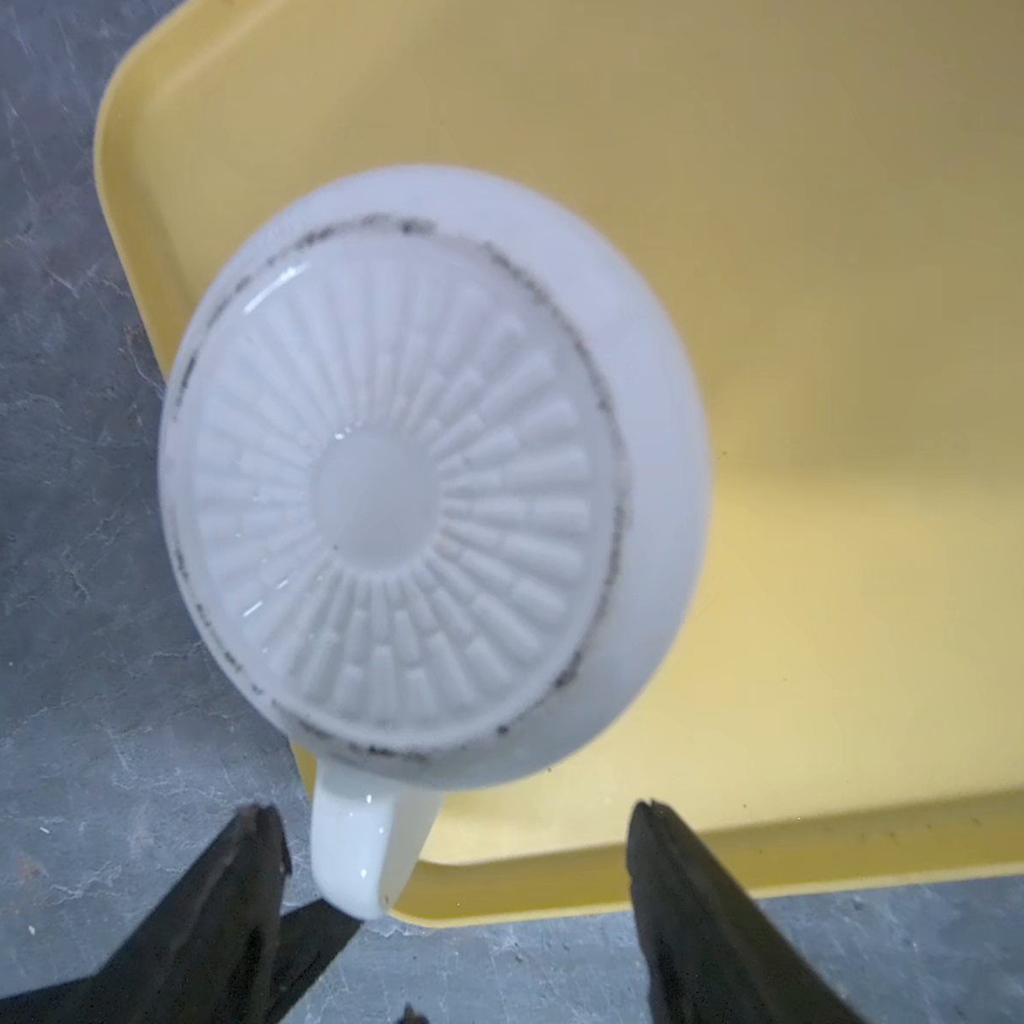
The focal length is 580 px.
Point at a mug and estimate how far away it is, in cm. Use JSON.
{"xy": [436, 440], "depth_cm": 8.1}
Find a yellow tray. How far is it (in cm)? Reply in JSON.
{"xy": [952, 211], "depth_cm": 12.6}
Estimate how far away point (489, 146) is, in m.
0.156
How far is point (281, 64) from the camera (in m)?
0.172
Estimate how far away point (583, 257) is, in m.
0.074
